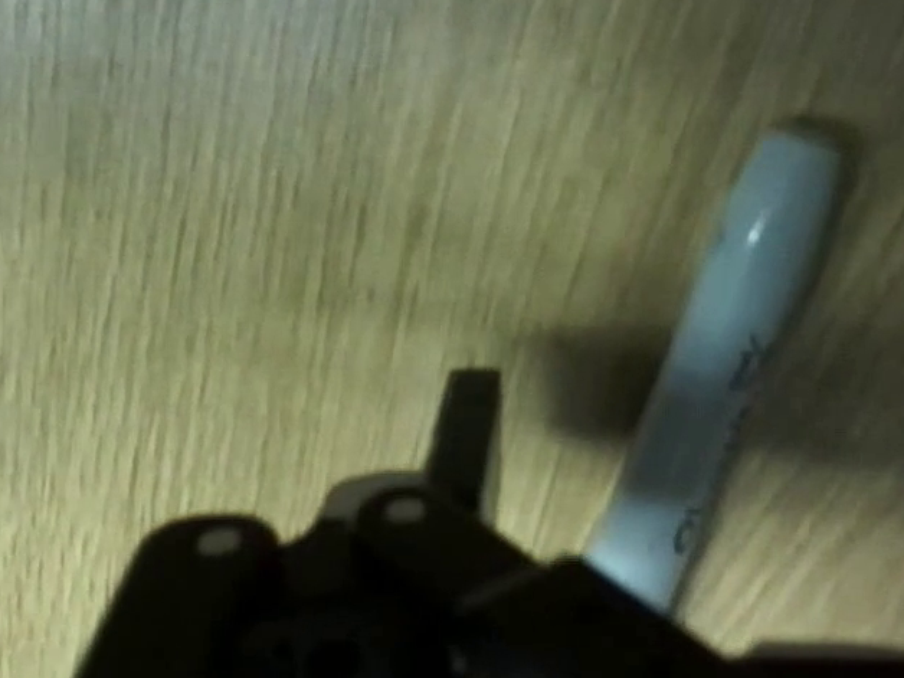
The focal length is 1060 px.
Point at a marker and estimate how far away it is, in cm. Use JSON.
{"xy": [719, 372], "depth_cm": 16.7}
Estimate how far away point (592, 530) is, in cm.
18.7
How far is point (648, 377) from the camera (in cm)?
17.3
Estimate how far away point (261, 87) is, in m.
0.154
